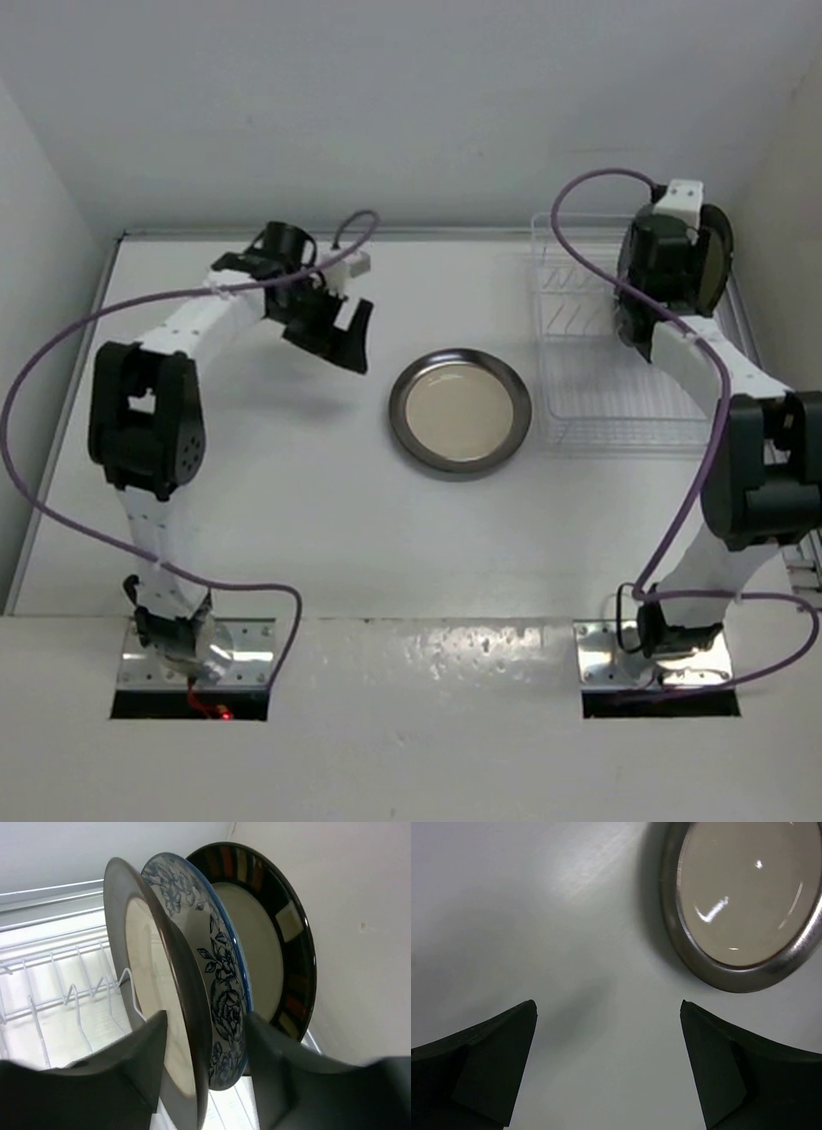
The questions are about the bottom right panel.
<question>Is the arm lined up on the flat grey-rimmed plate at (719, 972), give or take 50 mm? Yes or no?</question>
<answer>No.</answer>
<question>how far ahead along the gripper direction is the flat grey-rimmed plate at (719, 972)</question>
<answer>About 3.3 in.</answer>
